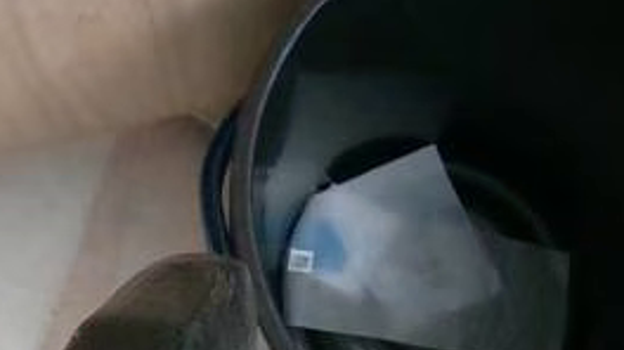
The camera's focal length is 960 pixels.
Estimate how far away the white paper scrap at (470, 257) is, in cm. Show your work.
Real size ≈ 20.1 cm
Endpoints: (296, 223), (567, 276)
Size in the image = √((567 − 296)² + (276 − 223)²) = 276 px
Distance from the camera = focal length × real size ÷ size in the image = 960 × 20.1 ÷ 276 = 69.9 cm
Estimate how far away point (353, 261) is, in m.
0.680
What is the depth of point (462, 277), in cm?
69.3
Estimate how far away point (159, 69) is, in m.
0.556
